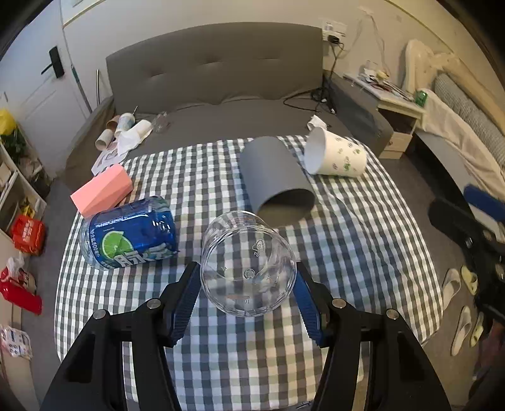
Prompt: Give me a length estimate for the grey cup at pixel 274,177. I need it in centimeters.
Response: 11.6 cm

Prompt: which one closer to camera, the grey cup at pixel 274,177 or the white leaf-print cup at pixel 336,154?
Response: the grey cup

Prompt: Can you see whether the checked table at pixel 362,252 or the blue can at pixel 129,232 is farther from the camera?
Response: the checked table

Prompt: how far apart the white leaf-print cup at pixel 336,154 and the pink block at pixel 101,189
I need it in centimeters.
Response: 33.1 cm

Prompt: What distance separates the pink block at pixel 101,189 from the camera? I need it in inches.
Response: 8.7 in

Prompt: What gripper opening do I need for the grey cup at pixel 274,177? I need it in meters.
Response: 0.068 m

